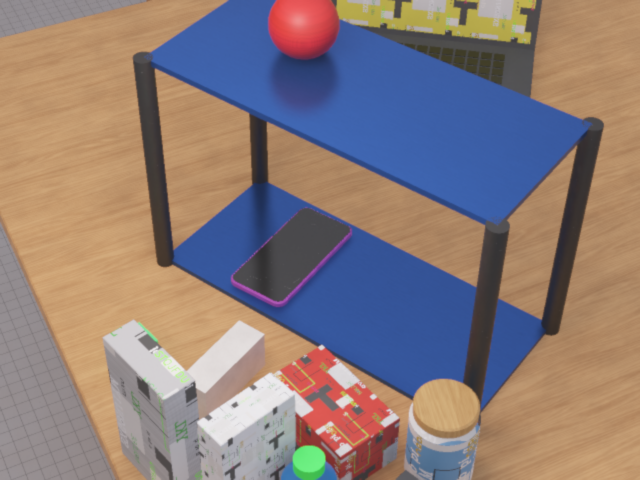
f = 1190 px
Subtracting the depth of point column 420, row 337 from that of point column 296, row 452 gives -0.24 meters.
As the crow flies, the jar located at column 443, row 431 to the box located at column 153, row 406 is 0.27 meters.
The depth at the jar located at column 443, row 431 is 1.13 meters.
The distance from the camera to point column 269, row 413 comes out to 1.07 meters.
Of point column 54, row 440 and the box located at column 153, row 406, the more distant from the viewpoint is point column 54, row 440.
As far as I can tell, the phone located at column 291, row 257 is 1.43 meters from the camera.
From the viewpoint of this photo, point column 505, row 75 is 1.72 meters away.
